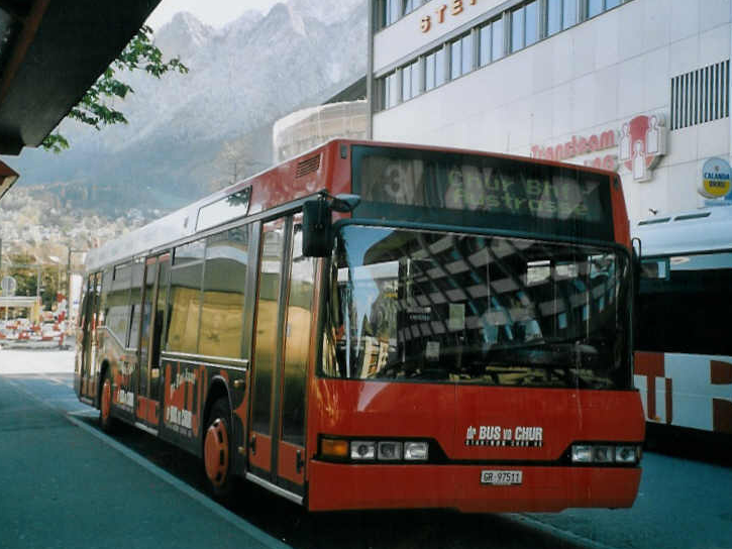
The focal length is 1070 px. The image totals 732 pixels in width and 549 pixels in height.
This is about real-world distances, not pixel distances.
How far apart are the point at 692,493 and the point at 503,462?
418 cm

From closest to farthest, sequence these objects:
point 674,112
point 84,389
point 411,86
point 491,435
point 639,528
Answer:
point 491,435 → point 639,528 → point 84,389 → point 674,112 → point 411,86

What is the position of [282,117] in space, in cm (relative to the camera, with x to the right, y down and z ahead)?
(-121, -227, 1547)

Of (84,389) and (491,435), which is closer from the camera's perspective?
(491,435)

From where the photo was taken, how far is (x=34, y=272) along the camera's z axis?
25.9 metres

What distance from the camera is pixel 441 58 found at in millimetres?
30322

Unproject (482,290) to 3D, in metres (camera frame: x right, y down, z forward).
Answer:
(0.73, 0.10, 6.74)

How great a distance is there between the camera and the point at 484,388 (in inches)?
263

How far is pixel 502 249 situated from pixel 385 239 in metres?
0.80

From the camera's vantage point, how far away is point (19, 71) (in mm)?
7666

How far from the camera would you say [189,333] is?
10.1 metres

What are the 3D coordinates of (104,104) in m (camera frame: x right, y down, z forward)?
(-4.04, -2.63, 16.56)

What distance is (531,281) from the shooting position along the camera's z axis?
22.6 feet

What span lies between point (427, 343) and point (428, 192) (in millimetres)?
1033

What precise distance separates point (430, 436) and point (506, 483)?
1.93 feet

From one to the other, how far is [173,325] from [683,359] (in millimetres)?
5930

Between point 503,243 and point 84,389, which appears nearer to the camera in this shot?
point 503,243

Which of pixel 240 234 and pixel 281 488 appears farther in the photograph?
pixel 240 234

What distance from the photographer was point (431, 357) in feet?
21.7

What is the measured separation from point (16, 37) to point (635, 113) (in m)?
17.8

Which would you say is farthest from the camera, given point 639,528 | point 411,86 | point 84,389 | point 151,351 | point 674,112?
point 411,86

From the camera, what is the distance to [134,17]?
20.7 ft

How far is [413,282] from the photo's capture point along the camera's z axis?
662 cm
